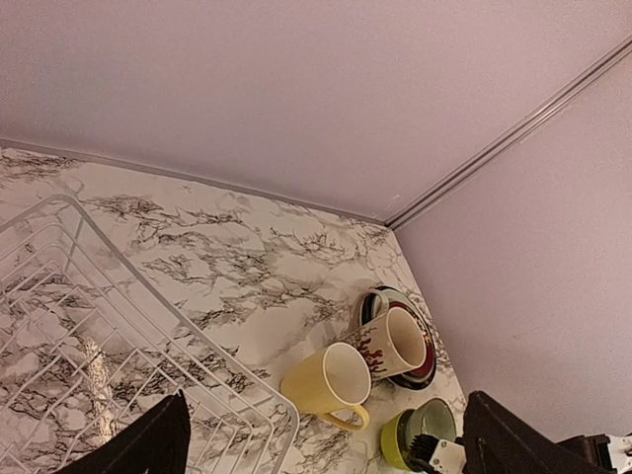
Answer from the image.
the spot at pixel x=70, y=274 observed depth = 30.1 cm
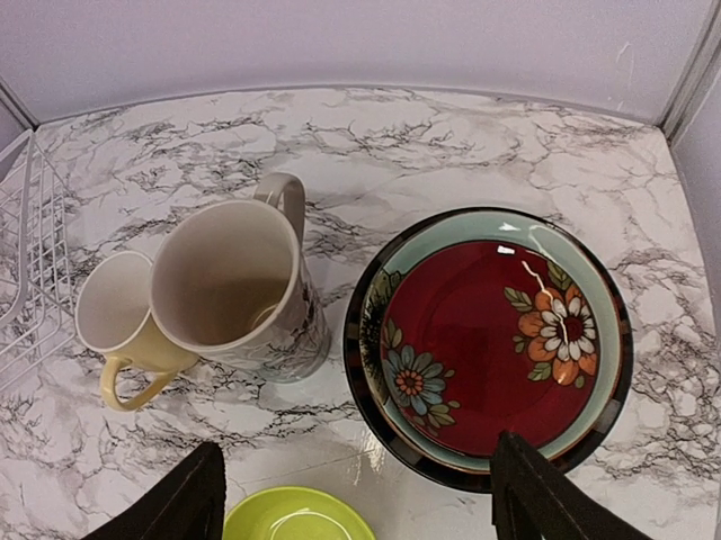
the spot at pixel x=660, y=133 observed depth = 37.9 cm
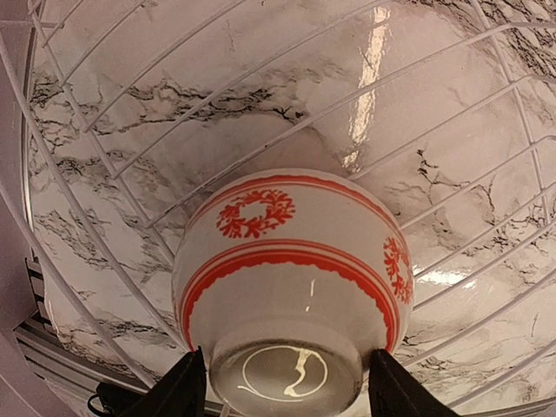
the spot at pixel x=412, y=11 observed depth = 11.6 cm
